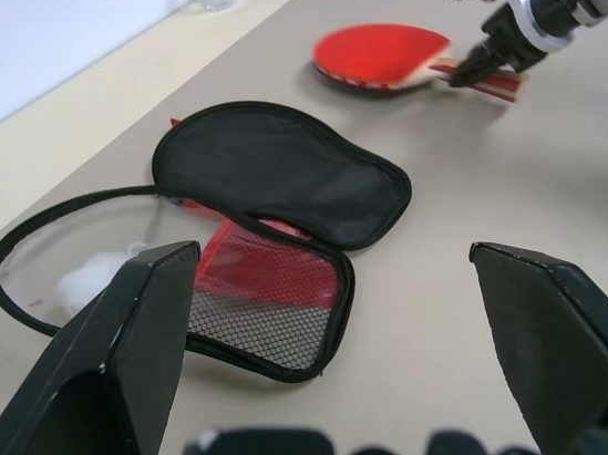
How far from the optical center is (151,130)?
0.50m

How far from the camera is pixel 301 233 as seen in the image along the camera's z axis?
35.7 cm

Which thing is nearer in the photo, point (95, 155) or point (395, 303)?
point (395, 303)

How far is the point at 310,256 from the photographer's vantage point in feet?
1.12

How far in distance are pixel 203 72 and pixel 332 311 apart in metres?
0.42

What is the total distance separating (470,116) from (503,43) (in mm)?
74

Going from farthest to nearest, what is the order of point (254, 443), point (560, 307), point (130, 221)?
point (130, 221), point (560, 307), point (254, 443)

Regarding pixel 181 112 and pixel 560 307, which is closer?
pixel 560 307

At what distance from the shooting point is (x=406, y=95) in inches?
18.97

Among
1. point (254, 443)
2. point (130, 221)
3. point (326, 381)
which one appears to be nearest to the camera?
point (254, 443)

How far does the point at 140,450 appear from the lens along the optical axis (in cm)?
6.6

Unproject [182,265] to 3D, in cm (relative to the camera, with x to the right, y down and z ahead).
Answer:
(-2.5, 0.8, 9.1)

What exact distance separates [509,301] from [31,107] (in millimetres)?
690

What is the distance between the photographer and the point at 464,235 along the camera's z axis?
1.124 ft

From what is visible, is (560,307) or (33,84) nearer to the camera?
(560,307)

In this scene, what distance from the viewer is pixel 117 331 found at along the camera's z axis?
0.06 metres

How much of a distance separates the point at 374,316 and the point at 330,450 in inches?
10.23

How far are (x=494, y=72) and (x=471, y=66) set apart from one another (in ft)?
0.08

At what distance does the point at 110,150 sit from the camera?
0.49m

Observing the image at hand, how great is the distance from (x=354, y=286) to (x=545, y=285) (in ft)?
0.80

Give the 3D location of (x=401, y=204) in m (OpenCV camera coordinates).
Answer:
(0.082, -0.020, 0.368)

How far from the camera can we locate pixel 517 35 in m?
0.38

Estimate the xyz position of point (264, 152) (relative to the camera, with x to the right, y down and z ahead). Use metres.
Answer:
(-0.040, -0.076, 0.439)
